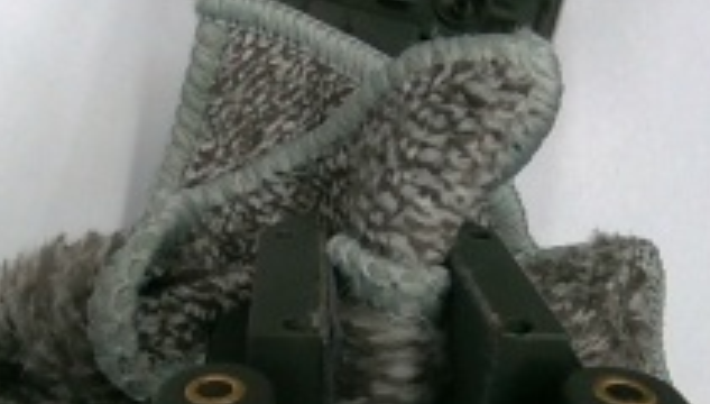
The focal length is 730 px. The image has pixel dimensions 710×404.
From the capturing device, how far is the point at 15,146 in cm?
16.6

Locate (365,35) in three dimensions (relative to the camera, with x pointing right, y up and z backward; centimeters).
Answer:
(0.2, 3.5, -15.4)

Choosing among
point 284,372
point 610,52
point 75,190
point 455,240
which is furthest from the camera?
point 610,52

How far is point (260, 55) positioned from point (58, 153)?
0.256 feet

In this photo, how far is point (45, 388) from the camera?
0.319 feet

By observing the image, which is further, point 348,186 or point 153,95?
point 153,95

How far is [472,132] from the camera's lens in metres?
0.09

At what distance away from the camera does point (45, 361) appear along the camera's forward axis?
0.10 m

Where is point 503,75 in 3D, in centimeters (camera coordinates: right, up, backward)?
(1.9, 1.6, -9.4)

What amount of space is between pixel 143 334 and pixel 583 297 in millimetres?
60

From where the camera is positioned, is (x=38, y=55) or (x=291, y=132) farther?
(x=38, y=55)

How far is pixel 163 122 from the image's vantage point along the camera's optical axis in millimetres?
174

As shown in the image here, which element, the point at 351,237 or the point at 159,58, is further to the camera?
the point at 159,58

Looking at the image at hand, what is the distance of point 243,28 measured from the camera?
114 millimetres

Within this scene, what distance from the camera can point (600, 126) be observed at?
19.6 centimetres

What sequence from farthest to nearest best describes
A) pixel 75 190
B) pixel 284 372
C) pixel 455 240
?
pixel 75 190 > pixel 455 240 > pixel 284 372

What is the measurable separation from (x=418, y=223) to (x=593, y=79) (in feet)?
0.41

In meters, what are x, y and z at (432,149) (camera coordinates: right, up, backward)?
(0.010, 0.007, -0.094)

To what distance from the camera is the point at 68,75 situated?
17.3 cm

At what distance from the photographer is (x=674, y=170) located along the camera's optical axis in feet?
0.65

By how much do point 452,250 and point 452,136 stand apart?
0.01m

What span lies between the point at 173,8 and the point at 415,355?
127mm

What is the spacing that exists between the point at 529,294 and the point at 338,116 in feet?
0.13
